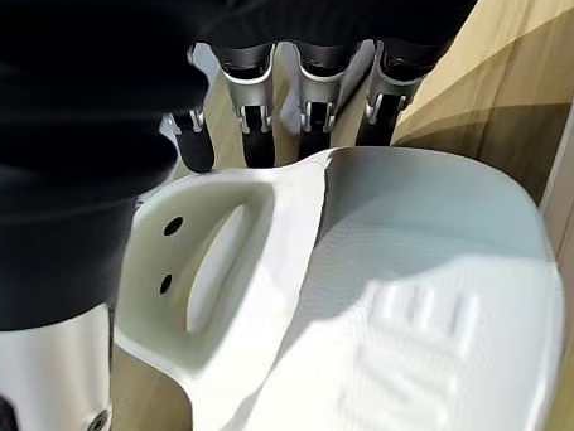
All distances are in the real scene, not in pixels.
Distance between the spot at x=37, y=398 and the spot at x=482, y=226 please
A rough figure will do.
roughly 97 millimeters
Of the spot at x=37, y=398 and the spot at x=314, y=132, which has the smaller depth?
the spot at x=37, y=398
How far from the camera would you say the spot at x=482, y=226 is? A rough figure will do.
roughly 95 millimeters
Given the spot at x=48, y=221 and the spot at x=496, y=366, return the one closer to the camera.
the spot at x=48, y=221
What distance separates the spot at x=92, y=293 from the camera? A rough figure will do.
roughly 63 millimeters
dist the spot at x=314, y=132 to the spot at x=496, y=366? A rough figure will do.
roughly 94 millimeters
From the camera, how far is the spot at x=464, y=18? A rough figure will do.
roughly 80 millimeters
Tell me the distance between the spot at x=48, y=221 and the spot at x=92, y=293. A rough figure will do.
roughly 15 millimeters
